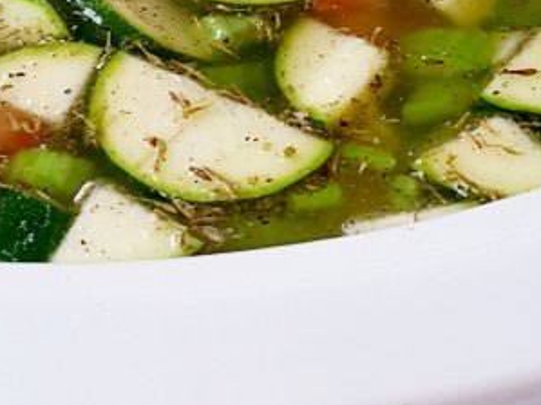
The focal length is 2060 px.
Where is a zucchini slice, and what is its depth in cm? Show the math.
Location: (196, 136)
Edges: (91, 100), (310, 174)
Apparent size = √((310 - 91)² + (174 - 100)²) = 231 px
Real size ≈ 4.4 cm
Distance = focal length · real size / apparent size = 2060 · 4.4 / 231 = 39.2 cm
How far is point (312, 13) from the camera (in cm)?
41.8
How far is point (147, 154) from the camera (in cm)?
38.5
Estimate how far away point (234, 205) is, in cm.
37.6
